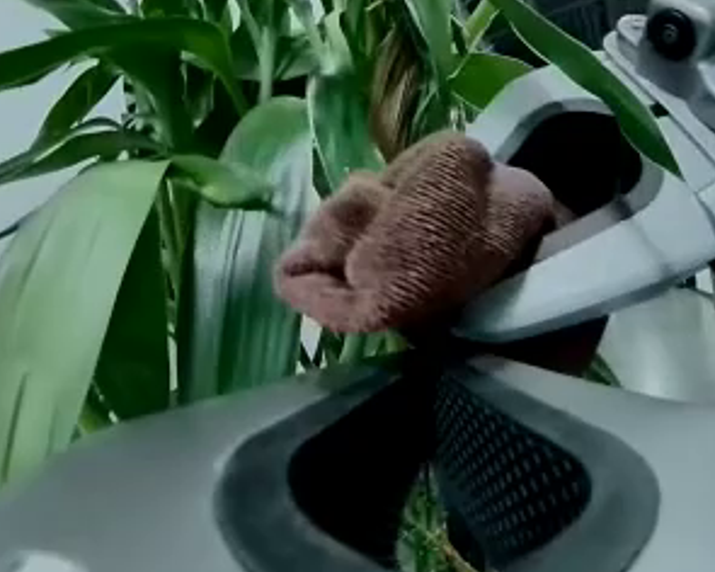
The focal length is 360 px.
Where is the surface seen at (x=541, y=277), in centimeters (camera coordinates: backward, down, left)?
(-9.6, 0.0, -5.1)

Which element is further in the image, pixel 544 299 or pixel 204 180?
pixel 204 180

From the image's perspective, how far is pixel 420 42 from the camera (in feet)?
0.612

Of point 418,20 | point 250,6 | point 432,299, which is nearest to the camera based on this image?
point 432,299

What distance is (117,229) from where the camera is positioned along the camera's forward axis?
102mm

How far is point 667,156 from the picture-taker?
8.1 cm

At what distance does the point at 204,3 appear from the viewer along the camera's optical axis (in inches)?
10.10

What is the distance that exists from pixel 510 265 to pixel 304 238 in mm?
58

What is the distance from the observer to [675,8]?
0.063 metres

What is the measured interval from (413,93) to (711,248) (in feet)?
0.603

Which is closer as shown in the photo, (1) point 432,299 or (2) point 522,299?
(1) point 432,299

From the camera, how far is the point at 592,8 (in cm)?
185.1

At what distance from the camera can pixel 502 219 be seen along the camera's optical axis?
0.275ft

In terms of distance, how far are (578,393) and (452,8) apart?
246mm

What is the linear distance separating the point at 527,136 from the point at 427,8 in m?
0.139

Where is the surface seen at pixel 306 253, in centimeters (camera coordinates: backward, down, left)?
(-8.4, -0.7, 1.2)

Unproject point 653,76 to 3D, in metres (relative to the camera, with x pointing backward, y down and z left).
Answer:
(-0.085, -0.067, -0.102)

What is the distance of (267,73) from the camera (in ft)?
0.834

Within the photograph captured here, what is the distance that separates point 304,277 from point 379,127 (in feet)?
0.517

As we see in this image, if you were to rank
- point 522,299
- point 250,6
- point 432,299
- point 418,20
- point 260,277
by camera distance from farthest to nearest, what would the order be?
point 250,6, point 418,20, point 260,277, point 522,299, point 432,299

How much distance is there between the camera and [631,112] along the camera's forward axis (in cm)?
8.6

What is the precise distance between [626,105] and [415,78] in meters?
0.144

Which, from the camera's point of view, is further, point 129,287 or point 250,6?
point 250,6
